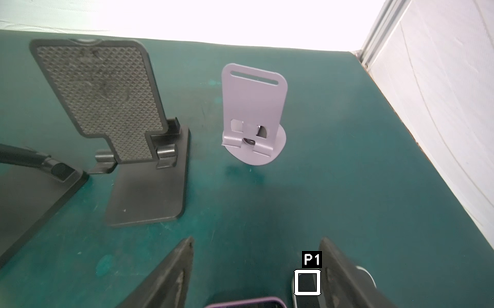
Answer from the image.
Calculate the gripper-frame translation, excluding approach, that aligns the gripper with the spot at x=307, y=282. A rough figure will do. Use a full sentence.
The horizontal and vertical correction to target the spot at x=307, y=282 is 46 mm to the right and 78 mm down.
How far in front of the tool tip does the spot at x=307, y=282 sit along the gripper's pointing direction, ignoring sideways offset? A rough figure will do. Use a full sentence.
Depth-wise, along the approach, the spot at x=307, y=282 lies in front of the fingers by 23 mm.
